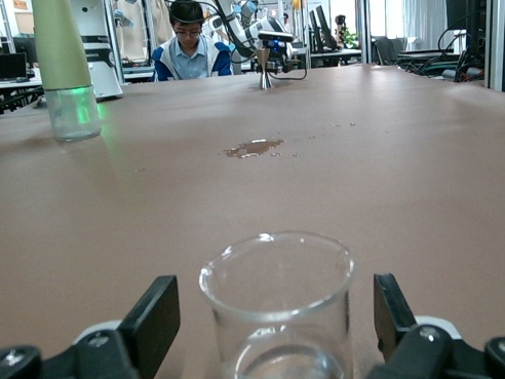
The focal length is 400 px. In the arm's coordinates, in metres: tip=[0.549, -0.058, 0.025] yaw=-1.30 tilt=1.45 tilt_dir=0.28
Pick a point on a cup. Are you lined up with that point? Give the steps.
Cup: at (274, 289)
Going straight down, the gripper lands at: (276, 284)
Error right in the image ≈ 0.000 m
Error up in the image ≈ -0.011 m
Image right, in the arm's axes = (cos(yaw), sin(yaw)) = (cos(-1.30), sin(-1.30)) = (0.267, -0.964)
Image up, in the arm's axes = (-sin(yaw), cos(yaw)) = (0.964, 0.267)
Move = error right * image right + error up * image up = 0.000 * (0.267, -0.964) + (-0.011) * (0.964, 0.267) = (-0.011, -0.003) m
Target = tip + move = (0.549, -0.058) + (-0.011, -0.003) = (0.538, -0.061) m
Distance to move = sqrt((-0.011)^2 + (-0.003)^2) = 0.011 m
Lined up (within 0.02 m)? 0.011 < 0.02, so yes
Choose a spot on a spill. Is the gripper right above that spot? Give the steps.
Spill: at (254, 148)
Going straight down, the gripper lands at: (276, 284)
Error right in the image ≈ -0.052 m
Error up in the image ≈ 0.360 m
Image right, in the arm's axes = (cos(yaw), sin(yaw)) = (cos(-1.30), sin(-1.30)) = (0.267, -0.964)
Image up, in the arm's axes = (-sin(yaw), cos(yaw)) = (0.964, 0.267)
Move = error right * image right + error up * image up = -0.052 * (0.267, -0.964) + 0.360 * (0.964, 0.267) = (0.333, 0.146) m
Target = tip + move = (0.549, -0.058) + (0.333, 0.146) = (0.882, 0.088) m
Distance to move = sqrt(0.333^2 + 0.146^2) = 0.364 m
Lined up (within 0.02 m)? 0.364 >= 0.02, so no
